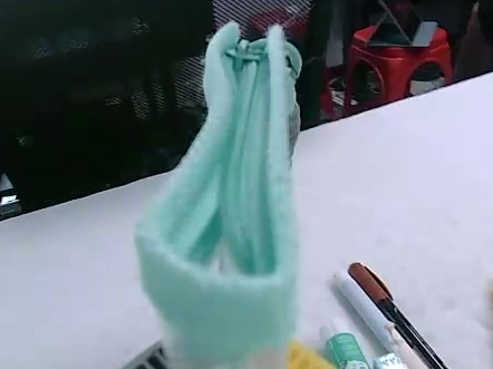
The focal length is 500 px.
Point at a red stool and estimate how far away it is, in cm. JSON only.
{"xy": [396, 62], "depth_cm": 146.9}
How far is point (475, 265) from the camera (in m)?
0.359
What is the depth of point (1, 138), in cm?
59.1
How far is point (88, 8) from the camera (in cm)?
46.9
